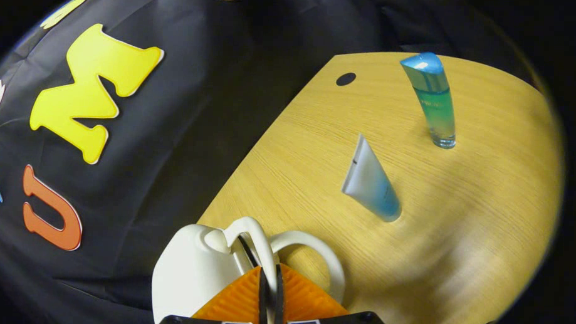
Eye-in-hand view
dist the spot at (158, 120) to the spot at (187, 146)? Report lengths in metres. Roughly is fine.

About 0.10m apart.

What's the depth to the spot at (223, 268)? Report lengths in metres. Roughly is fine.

About 0.14m.

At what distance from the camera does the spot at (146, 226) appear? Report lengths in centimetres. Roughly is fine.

Its depth is about 41cm.

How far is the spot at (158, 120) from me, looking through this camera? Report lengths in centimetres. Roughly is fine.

Approximately 35cm.

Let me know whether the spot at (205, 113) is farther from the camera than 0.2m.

Yes

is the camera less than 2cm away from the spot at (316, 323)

No

